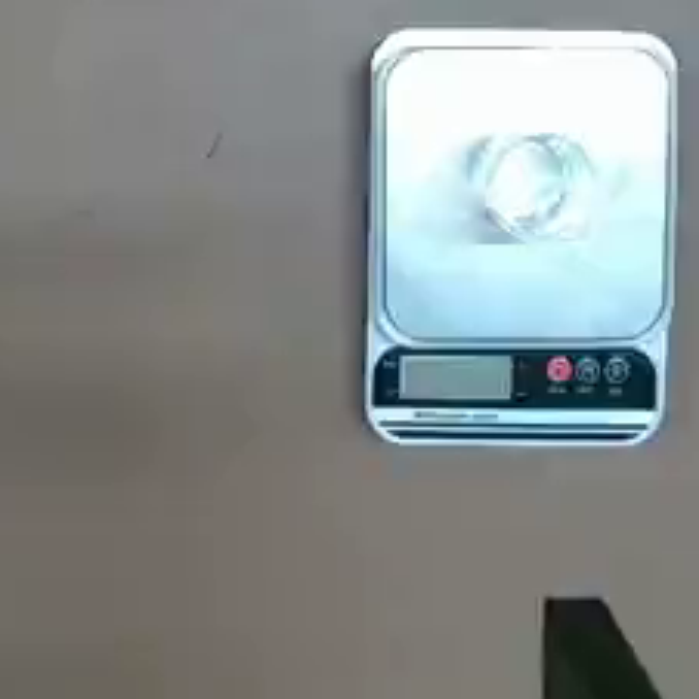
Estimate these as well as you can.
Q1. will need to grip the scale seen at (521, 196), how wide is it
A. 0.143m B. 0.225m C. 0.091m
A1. A.

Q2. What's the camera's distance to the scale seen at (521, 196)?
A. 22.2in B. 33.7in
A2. A.

